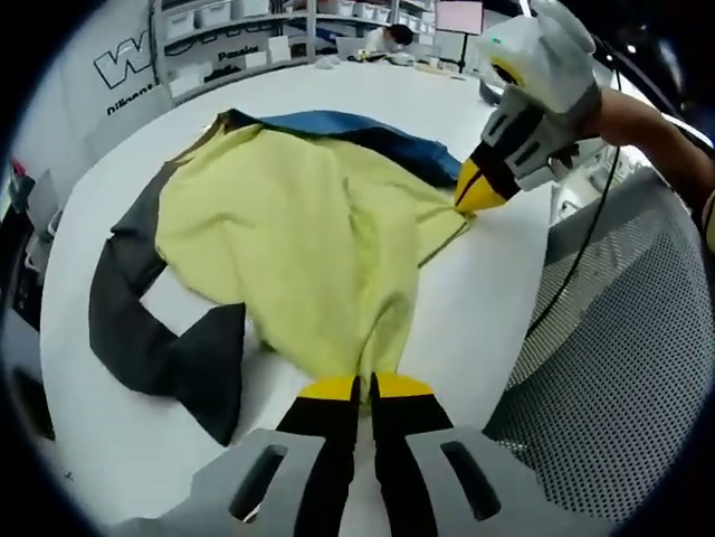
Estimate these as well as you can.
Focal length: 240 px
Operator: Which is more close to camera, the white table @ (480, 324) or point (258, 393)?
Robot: point (258, 393)
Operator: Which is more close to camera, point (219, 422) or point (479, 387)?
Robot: point (219, 422)
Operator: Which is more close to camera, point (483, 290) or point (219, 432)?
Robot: point (219, 432)
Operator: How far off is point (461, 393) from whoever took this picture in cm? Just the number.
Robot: 12
